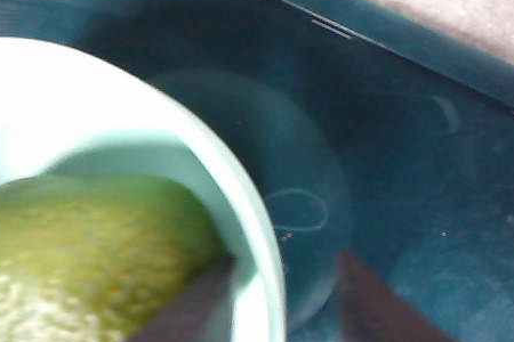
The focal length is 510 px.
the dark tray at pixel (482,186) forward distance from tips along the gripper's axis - 2.3 centimeters
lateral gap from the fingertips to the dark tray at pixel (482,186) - right by 5.3 centimeters
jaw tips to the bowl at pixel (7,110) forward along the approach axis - 1.5 centimeters
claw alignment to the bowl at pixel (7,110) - left by 6.7 centimeters, up by 3.5 centimeters
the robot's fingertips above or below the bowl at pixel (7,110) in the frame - below
